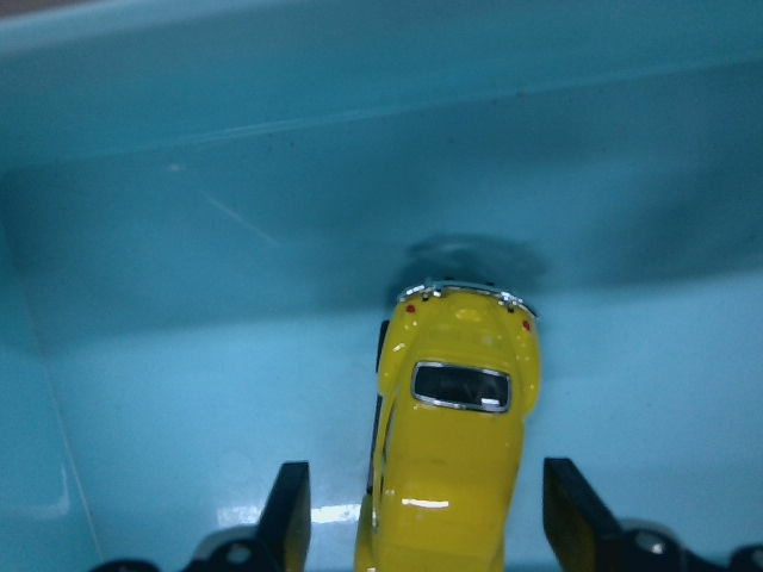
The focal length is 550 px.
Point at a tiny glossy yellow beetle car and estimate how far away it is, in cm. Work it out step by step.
Pixel: (459, 352)
Opposite edges: (375, 422), (523, 439)
Span in pixels = sqrt((523 - 375)**2 + (439 - 422)**2) = 149 px
True span ~ 3.8 cm
Distance = focal length * true span / span in pixels = 550 * 3.8 / 149 = 14.0 cm
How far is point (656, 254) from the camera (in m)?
0.16
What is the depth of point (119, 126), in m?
0.15
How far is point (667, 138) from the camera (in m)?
0.15
